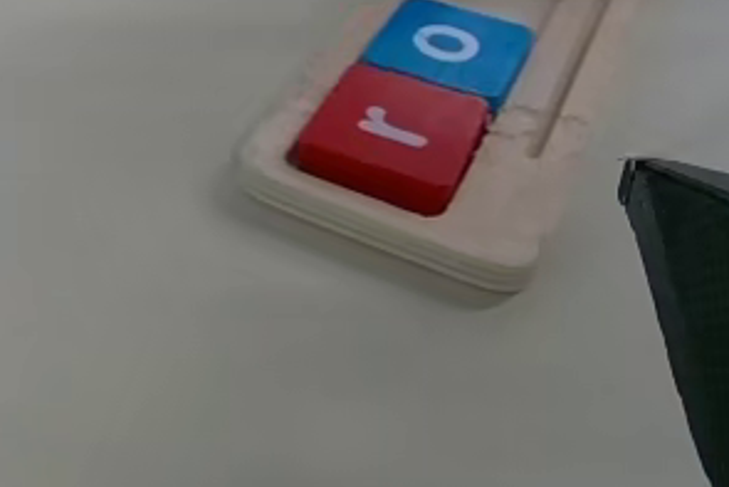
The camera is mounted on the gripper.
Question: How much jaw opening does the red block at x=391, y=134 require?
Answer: I'd say 3.1 centimeters.

